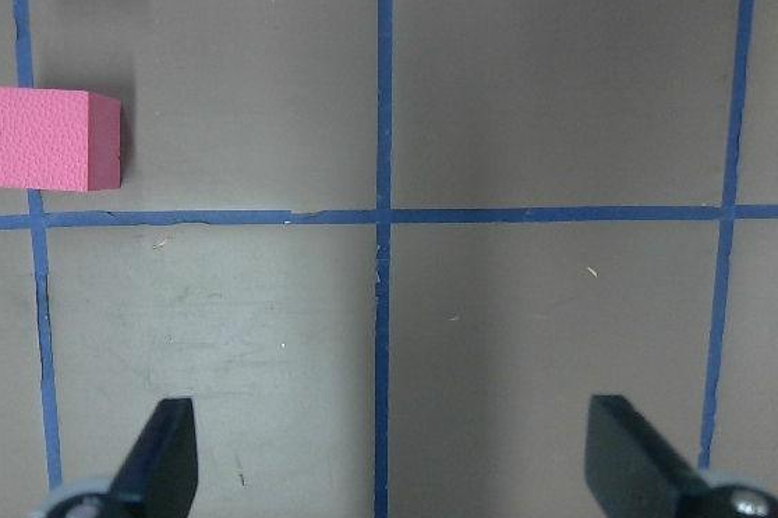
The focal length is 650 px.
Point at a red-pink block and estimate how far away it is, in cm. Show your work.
Location: (55, 139)
Edges: (53, 89), (53, 188)
Span in the image = 188 - 89 = 99 px
Physical span ≈ 5.8 cm
Depth = focal length * physical span / span in the image = 650 * 5.8 / 99 = 38.1 cm
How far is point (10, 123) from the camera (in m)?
0.383
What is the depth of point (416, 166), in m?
0.447
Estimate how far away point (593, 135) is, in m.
0.444
